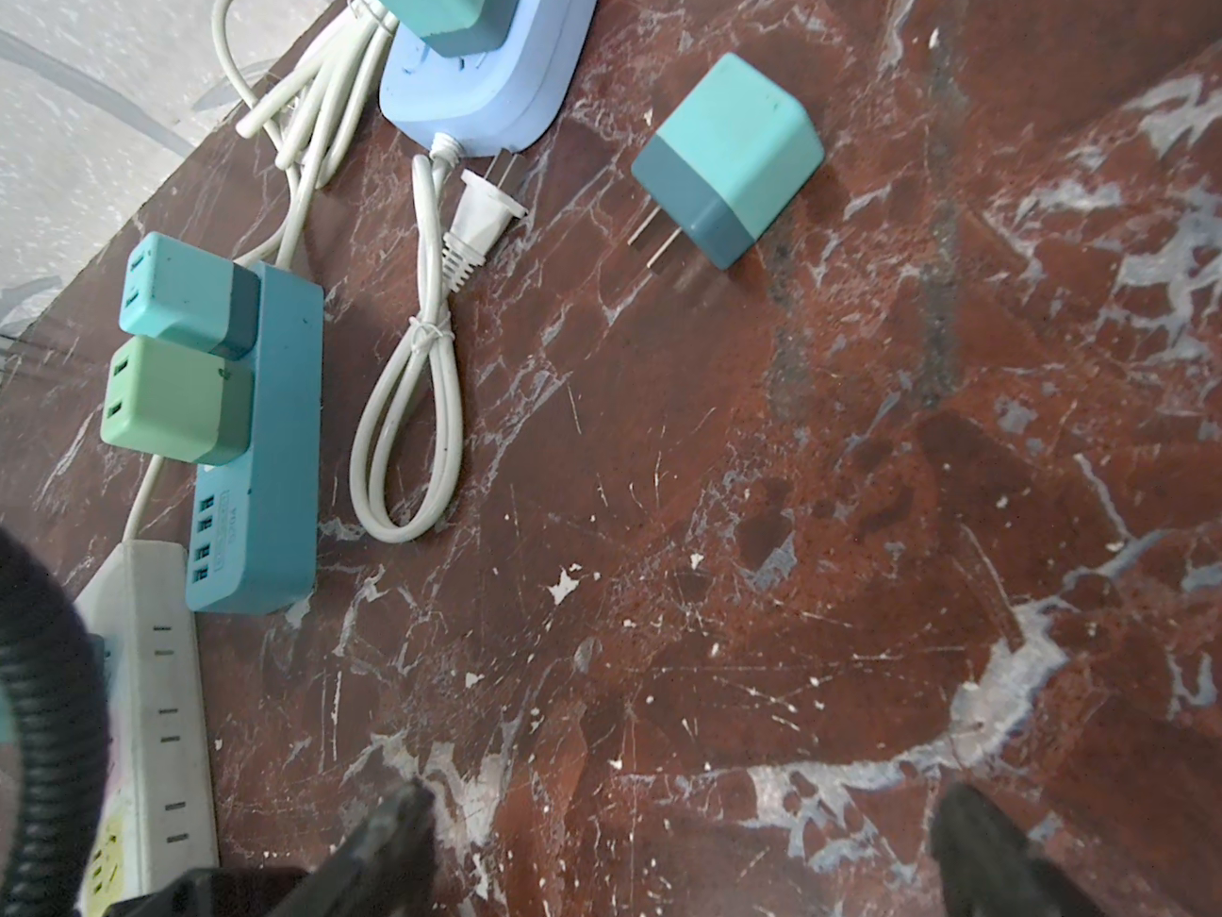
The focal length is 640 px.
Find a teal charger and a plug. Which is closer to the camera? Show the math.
Teal charger: pixel (734, 151), depth ≈ 18.5 cm
Plug: pixel (488, 206), depth ≈ 25.8 cm
Comparison: 18.5 < 25.8
Closer: teal charger
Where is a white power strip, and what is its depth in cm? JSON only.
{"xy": [156, 835], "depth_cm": 27.2}
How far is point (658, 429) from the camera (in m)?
0.21
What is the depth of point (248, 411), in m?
0.29
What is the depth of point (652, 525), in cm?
20.4
